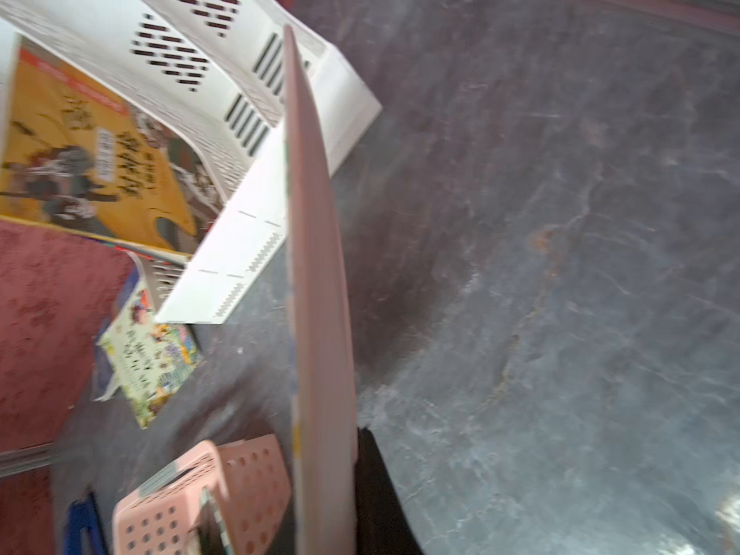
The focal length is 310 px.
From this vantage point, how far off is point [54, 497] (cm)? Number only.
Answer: 61
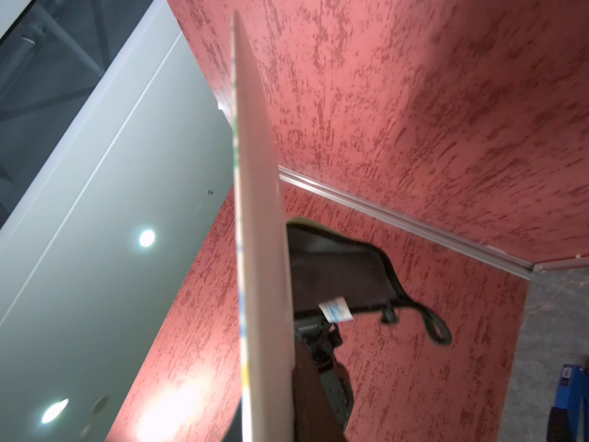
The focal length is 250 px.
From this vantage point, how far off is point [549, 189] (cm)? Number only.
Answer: 47
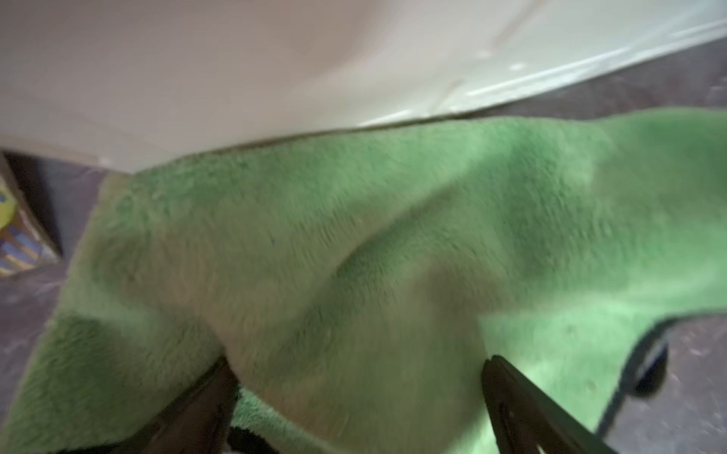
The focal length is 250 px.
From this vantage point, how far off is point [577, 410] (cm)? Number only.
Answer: 10
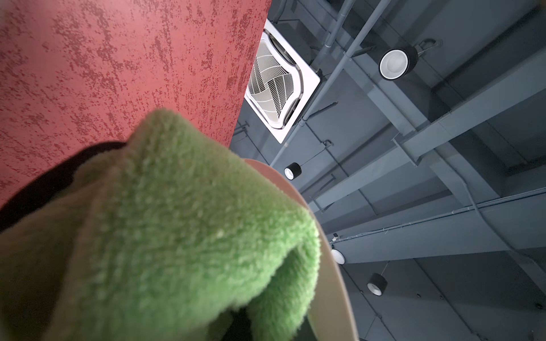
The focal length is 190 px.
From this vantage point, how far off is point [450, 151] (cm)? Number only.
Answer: 148
